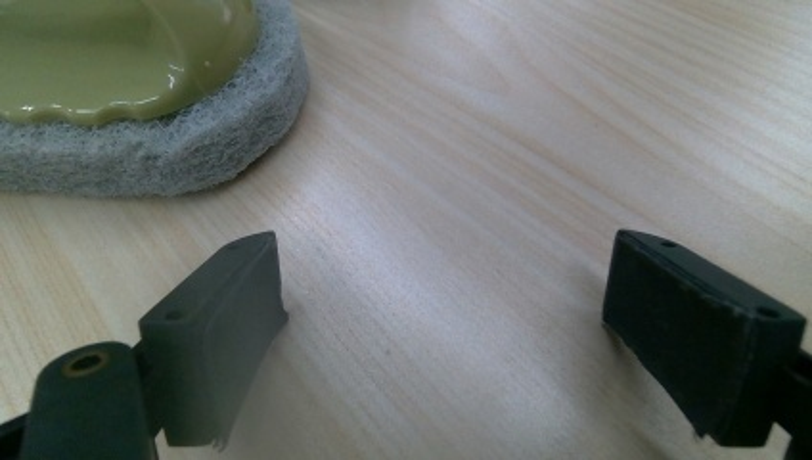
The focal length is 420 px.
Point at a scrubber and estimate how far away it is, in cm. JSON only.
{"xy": [167, 156], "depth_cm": 10.6}
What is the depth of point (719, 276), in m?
0.067
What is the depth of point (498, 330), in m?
0.099
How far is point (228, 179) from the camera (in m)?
0.119
